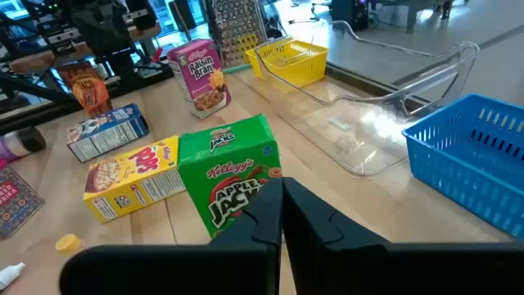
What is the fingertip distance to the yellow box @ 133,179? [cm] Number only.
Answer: 26.4
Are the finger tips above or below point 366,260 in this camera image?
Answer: above
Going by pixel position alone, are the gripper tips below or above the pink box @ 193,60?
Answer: below
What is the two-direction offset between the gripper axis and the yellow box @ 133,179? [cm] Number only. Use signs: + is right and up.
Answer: [-16.2, -9.2]
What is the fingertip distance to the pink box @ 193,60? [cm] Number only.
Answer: 39.1
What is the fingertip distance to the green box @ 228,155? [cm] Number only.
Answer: 9.0
